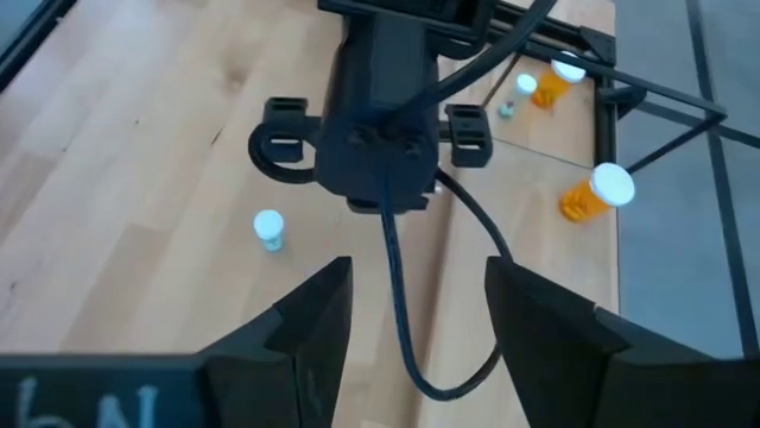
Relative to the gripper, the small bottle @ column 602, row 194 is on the right.
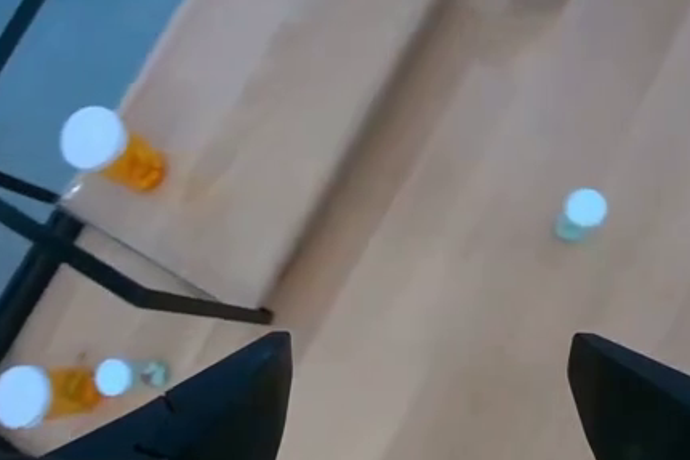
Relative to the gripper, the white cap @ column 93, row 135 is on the left.
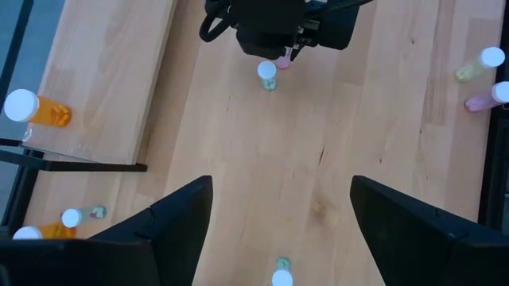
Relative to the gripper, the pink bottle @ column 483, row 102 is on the right.
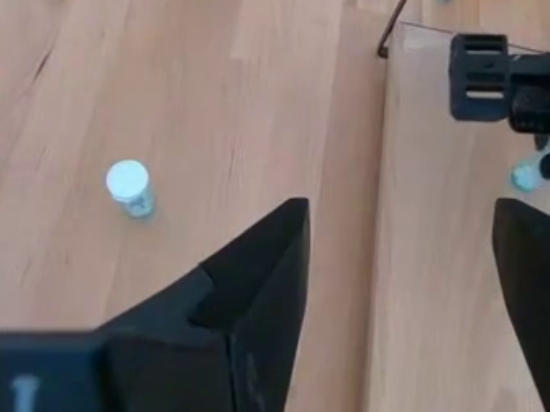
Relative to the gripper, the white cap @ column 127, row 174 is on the left.
